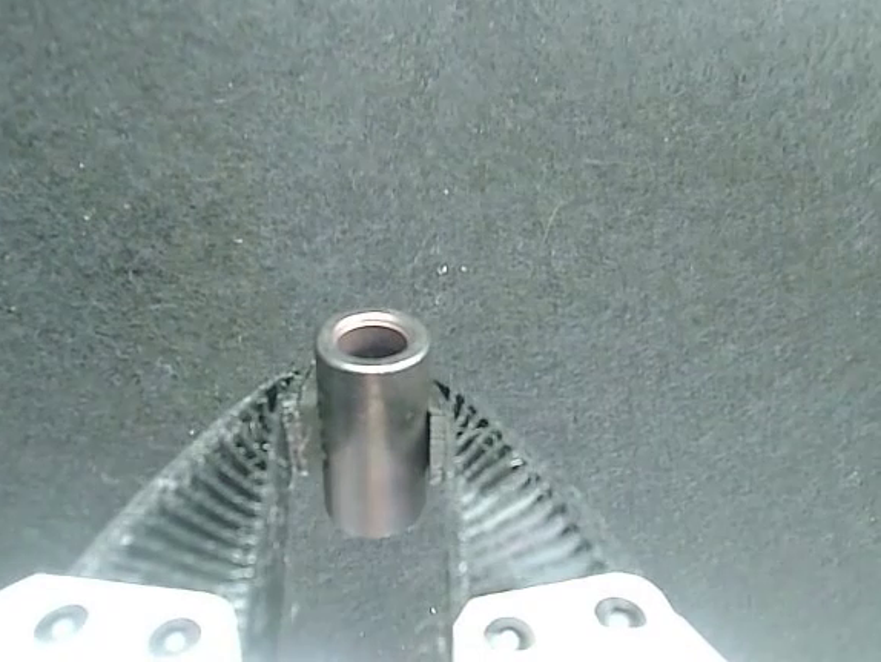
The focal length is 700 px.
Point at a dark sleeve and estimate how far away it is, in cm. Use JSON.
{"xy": [373, 430], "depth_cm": 11.3}
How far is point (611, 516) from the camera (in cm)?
19.2
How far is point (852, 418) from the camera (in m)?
0.211
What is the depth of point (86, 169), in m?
0.159
